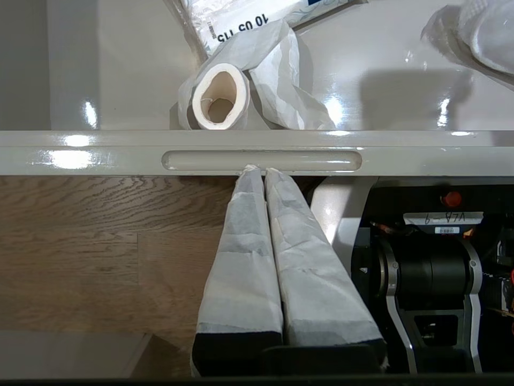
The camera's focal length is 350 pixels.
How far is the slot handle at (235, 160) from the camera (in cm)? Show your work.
True span ≈ 12.7 cm
Edge pixels: (161, 160), (362, 160)
Span in pixels = 362 − 161 = 201 px
Distance = focal length × true span ÷ span in pixels = 350 × 12.7 ÷ 201 = 22.1 cm
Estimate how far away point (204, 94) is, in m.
0.324
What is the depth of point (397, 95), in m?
0.417
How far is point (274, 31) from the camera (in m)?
0.375
